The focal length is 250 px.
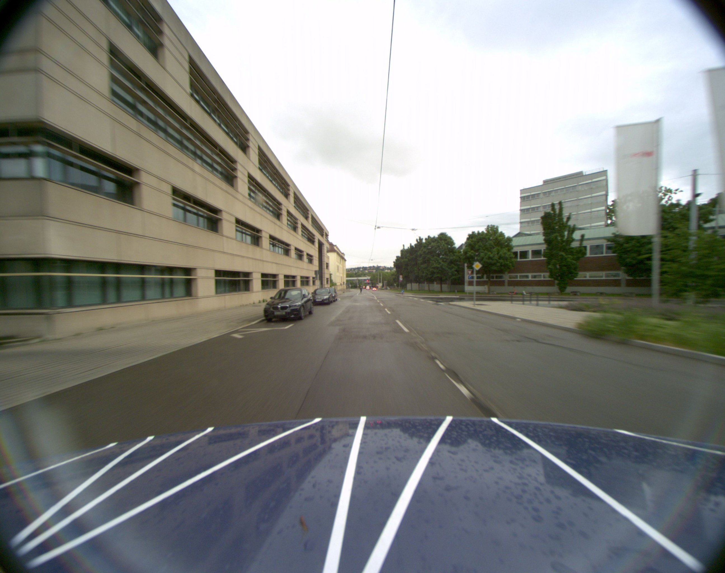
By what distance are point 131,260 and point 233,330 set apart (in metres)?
5.51

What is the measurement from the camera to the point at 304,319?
507 inches

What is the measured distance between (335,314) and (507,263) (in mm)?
33424

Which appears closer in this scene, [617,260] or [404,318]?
[404,318]

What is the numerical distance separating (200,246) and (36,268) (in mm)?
7328

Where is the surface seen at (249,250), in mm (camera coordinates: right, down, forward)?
(-9923, -3407, 22170)

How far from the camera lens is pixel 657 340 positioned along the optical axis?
6.01 m

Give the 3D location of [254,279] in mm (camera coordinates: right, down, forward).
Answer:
(-9859, -889, 22884)

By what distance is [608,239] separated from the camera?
116 feet

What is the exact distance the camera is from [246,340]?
8.44m

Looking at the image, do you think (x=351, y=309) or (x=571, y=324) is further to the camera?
(x=351, y=309)

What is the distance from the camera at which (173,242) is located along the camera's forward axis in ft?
43.4

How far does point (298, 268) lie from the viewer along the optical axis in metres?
38.3

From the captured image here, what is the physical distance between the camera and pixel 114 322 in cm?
1006

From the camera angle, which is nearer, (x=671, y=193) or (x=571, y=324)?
(x=571, y=324)

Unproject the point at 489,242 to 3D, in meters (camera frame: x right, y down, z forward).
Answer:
(19.63, -7.34, 39.79)

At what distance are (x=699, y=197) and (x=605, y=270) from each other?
20413 mm

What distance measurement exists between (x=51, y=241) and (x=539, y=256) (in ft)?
181

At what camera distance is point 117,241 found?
33.5ft

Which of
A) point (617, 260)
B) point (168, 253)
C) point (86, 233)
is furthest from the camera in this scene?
point (617, 260)

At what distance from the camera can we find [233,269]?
1938 centimetres

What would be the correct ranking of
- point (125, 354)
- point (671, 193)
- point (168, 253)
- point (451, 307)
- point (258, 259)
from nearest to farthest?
point (125, 354)
point (168, 253)
point (451, 307)
point (258, 259)
point (671, 193)

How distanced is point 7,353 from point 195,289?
827cm
